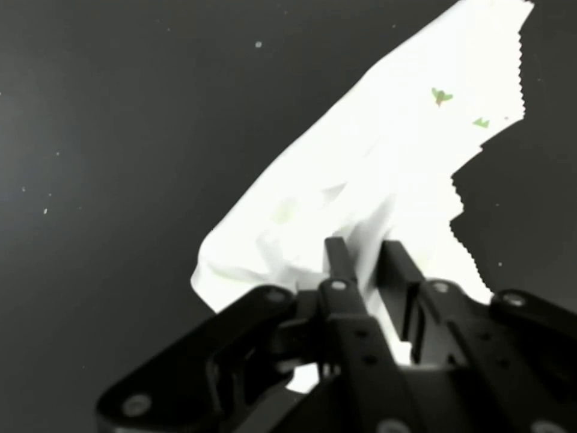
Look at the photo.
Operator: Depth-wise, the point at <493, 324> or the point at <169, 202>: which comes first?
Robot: the point at <493, 324>
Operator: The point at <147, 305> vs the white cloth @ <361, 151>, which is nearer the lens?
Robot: the white cloth @ <361, 151>
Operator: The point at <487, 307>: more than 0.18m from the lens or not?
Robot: no
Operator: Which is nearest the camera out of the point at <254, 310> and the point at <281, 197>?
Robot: the point at <254, 310>
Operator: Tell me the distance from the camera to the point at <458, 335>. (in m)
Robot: around 0.098m
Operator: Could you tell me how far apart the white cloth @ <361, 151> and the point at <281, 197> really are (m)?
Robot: around 0.037m
